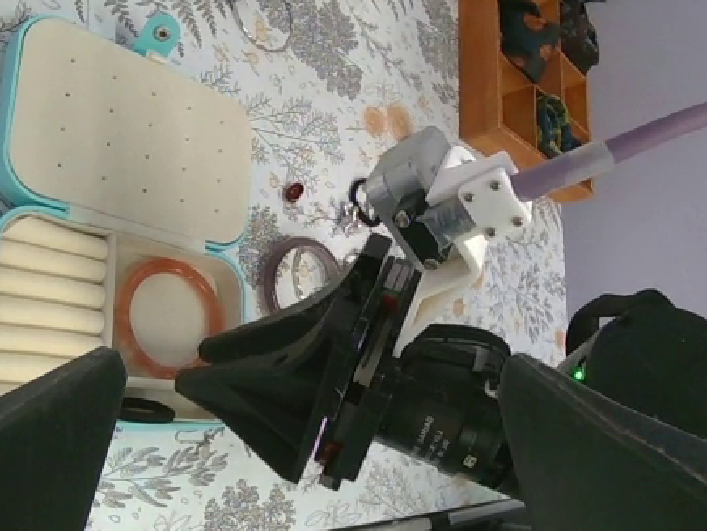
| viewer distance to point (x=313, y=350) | 25.3 cm |
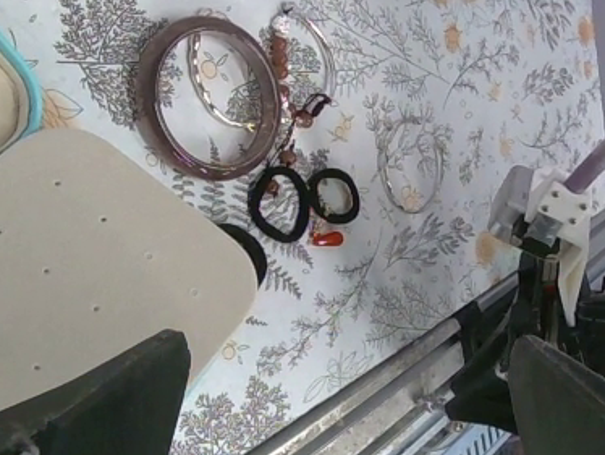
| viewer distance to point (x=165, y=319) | 21.8 cm |
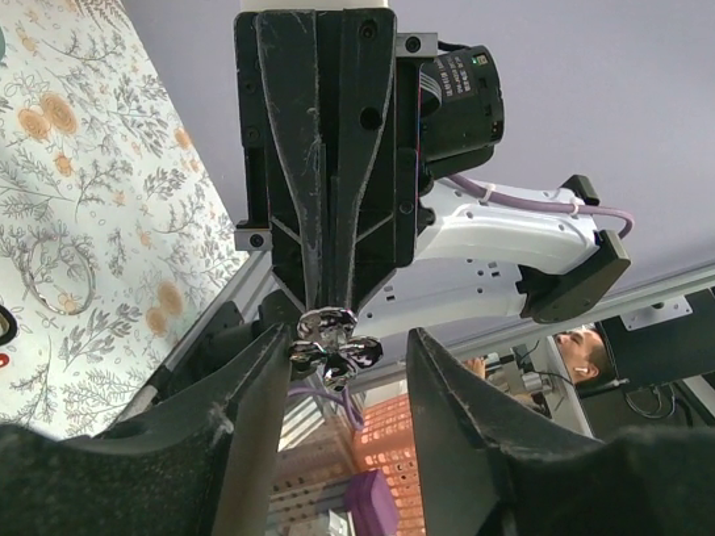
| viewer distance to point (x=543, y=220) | 40.8 cm |
